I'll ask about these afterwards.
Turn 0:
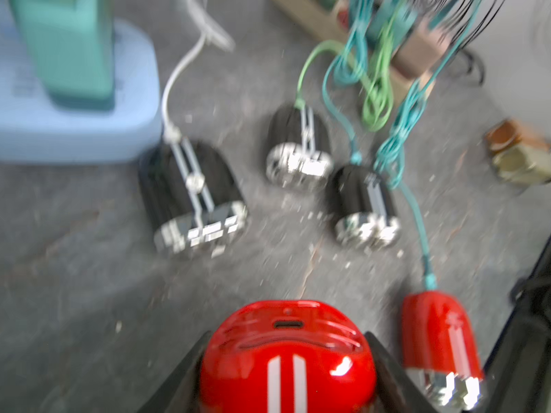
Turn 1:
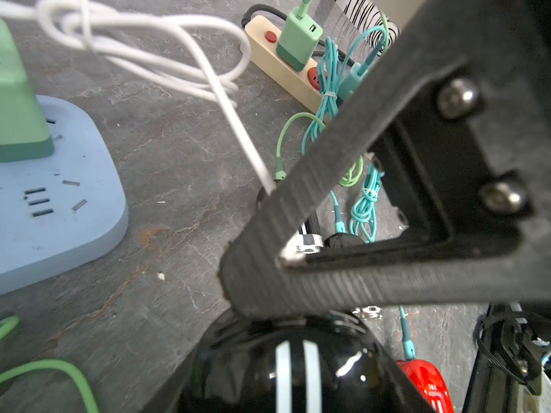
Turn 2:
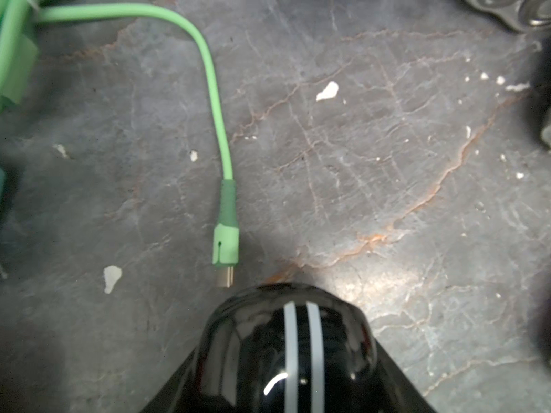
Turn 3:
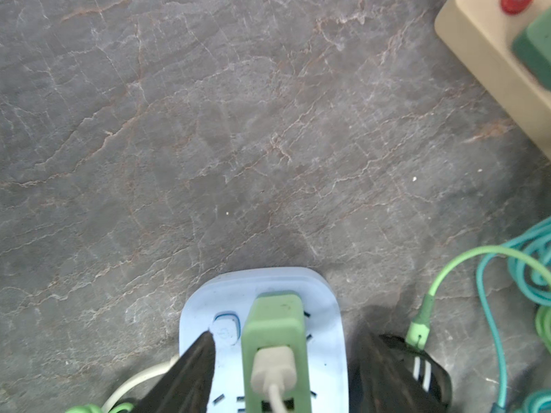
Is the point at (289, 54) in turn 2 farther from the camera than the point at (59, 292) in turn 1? no
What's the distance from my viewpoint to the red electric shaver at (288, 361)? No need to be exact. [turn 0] about 60 mm
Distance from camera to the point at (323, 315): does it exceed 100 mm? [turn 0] no
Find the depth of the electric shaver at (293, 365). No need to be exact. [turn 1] about 55 mm
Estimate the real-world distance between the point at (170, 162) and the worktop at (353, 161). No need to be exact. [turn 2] about 79 mm
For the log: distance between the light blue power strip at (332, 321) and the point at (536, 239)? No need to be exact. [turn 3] about 122 mm
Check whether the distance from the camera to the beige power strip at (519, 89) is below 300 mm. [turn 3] yes
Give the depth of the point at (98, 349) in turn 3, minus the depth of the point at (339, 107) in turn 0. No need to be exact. -96 mm
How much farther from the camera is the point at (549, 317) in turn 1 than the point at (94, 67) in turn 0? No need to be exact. 162 mm
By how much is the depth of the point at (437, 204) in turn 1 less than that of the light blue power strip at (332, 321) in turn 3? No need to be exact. 74 mm
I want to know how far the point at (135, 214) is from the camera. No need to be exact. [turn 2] about 97 mm
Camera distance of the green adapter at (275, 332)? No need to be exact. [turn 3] about 95 mm
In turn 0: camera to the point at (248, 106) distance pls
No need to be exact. about 222 mm
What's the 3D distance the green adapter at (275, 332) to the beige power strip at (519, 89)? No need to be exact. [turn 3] about 201 mm
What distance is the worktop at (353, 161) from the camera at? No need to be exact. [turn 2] about 103 mm
